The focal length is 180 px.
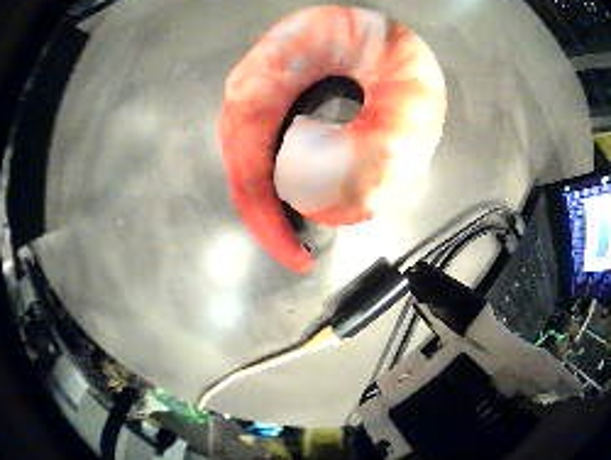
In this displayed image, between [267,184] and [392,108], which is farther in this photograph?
[267,184]

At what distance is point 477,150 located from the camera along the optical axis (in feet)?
0.330

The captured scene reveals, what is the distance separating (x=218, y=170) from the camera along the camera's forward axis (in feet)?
0.360

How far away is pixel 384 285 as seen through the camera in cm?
11.1

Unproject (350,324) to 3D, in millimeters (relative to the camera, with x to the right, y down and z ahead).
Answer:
(29, 65, 116)

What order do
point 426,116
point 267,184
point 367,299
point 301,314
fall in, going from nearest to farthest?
1. point 426,116
2. point 267,184
3. point 367,299
4. point 301,314

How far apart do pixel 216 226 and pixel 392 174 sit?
0.359ft

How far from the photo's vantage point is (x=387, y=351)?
147mm

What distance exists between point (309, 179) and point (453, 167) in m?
0.115

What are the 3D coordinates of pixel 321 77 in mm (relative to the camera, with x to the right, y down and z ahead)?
(5, -78, 76)

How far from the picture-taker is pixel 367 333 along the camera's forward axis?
0.463ft

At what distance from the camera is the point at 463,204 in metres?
0.113

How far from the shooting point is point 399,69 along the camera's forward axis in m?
0.060

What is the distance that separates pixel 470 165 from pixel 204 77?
0.212m

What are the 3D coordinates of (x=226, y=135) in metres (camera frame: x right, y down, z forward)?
(-0.040, -0.044, 0.081)

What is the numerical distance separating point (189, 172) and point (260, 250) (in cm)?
7.1

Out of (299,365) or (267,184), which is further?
(299,365)

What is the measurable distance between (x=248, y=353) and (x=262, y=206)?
0.443 feet

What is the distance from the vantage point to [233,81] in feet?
0.235

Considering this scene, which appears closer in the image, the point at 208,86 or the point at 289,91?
the point at 289,91

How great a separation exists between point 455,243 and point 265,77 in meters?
0.168

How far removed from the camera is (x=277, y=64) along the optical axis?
0.064 metres

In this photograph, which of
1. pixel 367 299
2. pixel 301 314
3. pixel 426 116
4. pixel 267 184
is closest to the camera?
pixel 426 116
